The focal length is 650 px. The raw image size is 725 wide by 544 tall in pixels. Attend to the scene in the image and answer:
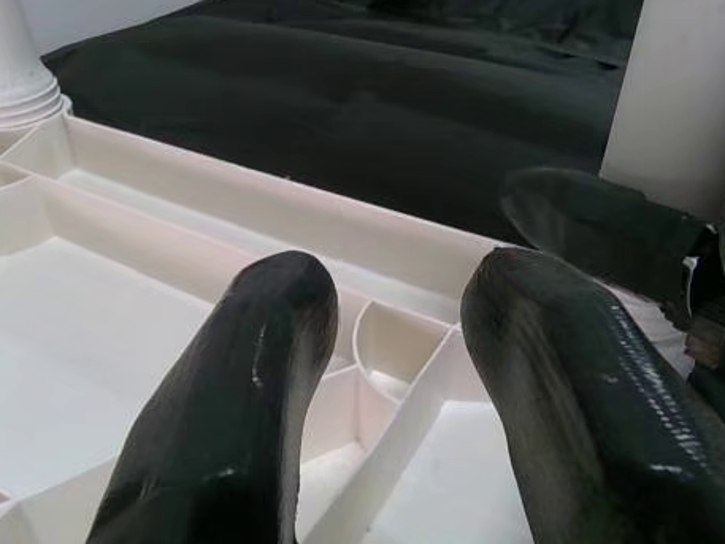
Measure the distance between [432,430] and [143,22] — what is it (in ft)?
1.559

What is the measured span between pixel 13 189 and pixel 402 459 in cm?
21.8

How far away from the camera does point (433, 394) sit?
20.4 cm

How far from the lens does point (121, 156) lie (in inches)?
12.42

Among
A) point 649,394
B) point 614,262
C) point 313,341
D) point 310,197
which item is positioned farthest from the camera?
point 310,197

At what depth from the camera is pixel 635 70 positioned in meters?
0.171

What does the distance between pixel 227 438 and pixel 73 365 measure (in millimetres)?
202

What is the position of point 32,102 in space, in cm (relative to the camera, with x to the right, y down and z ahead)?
(-16.1, -8.3, 30.6)

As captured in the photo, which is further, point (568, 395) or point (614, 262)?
point (614, 262)

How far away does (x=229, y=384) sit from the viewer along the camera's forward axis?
65 millimetres

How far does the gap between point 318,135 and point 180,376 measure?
1.083 ft

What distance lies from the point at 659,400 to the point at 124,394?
20.2 cm

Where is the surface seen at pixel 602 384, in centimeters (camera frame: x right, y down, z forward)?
(2.3, 1.1, 6.2)

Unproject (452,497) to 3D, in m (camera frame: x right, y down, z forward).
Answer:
(0.026, 0.065, 0.189)

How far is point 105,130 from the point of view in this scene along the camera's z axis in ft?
1.029

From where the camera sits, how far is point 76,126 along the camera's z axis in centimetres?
32.0

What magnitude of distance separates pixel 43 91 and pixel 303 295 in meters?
0.287

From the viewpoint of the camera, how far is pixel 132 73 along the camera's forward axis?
464mm

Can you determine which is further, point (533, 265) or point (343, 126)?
point (343, 126)

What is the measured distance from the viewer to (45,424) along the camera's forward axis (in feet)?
0.701

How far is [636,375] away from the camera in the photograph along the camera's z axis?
2.48 inches

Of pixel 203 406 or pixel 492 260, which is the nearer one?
pixel 203 406

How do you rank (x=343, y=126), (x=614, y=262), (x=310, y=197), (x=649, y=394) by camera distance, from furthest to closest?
(x=343, y=126)
(x=310, y=197)
(x=614, y=262)
(x=649, y=394)
